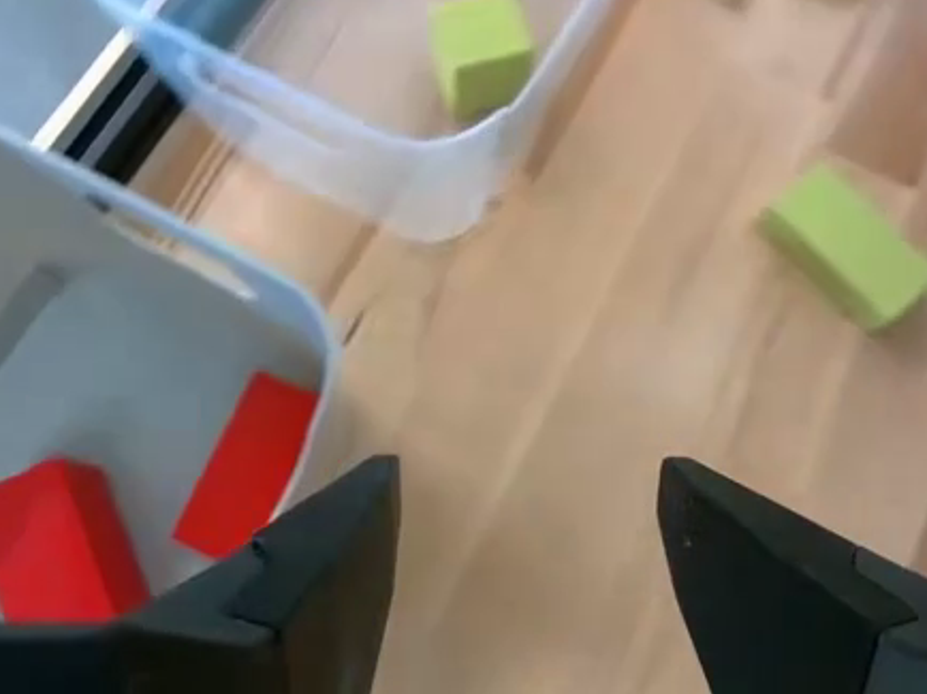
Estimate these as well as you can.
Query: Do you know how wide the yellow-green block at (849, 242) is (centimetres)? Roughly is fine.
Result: 3 centimetres
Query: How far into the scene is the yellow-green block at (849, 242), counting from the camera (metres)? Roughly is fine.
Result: 0.25 metres
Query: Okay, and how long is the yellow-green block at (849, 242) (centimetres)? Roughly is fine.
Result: 6 centimetres
